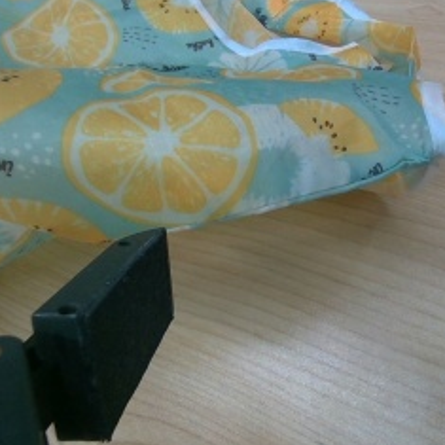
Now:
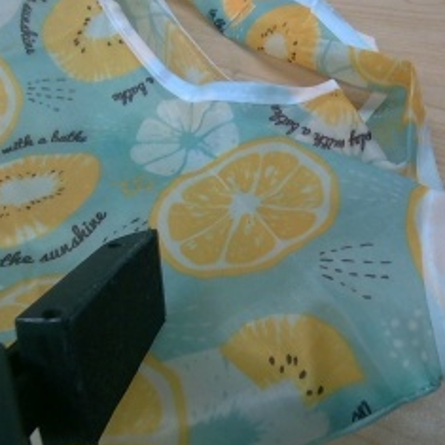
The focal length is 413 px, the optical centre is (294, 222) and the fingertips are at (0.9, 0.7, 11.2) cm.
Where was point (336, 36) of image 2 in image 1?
[355, 18]
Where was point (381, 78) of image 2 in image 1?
[389, 44]
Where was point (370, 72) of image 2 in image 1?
[381, 39]
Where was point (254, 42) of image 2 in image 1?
[291, 28]
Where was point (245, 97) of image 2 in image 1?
[290, 47]
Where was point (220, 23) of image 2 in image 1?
[263, 18]
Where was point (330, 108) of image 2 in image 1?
[352, 56]
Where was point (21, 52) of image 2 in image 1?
[120, 8]
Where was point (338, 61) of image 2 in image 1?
[357, 33]
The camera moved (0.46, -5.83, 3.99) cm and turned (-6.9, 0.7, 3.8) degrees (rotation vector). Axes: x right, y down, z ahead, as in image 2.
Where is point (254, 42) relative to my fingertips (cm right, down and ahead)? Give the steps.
Same point in image 1: (291, 28)
Lens distortion: small
With the camera's turn undone = (291, 28) rotated by (6.9, -0.7, -3.8) degrees = (270, -36)
Shift in y = -36 - 42 = -78 px
Pixels from centre = -36 - 222 = -258 px
Depth = (focal length * move down - pixels from centre * move ahead) / shift = (413 * (-5.83) - (-258) * 3.99) / (-78) = (-2407.79 - (-1029.42)) / (-78) = -1378.37 / (-78) = 17.7 cm
Right of the camera = (x - centre x) * depth / focal length = (254 - 294) * 17.7 / 413 = -1.7 cm
Down from the camera = (y - centre y) * depth / focal length = (42 - 222) * 17.7 / 413 = -7.7 cm
From the fingertips = (right, down, depth) - fingertips = (-1.7, -7.7, 17.7) - (0.9, 0.7, 11.2) = (-2.6, -8.4, 6.5) cm
Between the fingers? no
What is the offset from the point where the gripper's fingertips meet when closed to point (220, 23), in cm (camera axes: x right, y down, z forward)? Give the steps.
Same point in image 1: (263, 18)
Lens distortion: small
With the camera's turn undone = (263, 18) rotated by (6.9, -0.7, -3.8) degrees = (239, -45)
Shift in y = -45 - 23 = -68 px
Pixels from centre = -45 - 222 = -267 px
Depth = (focal length * move down - pixels from centre * move ahead) / shift = (413 * (-5.83) - (-267) * 3.99) / (-68) = (-2407.79 - (-1065.33)) / (-68) = -1342.46 / (-68) = 19.7 cm
Right of the camera = (x - centre x) * depth / focal length = (220 - 294) * 19.7 / 413 = -3.5 cm
Down from the camera = (y - centre y) * depth / focal length = (23 - 222) * 19.7 / 413 = -9.5 cm
From the fingertips = (right, down, depth) - fingertips = (-3.5, -9.5, 19.7) - (0.9, 0.7, 11.2) = (-4.4, -10.2, 8.5) cm
Between the fingers? no
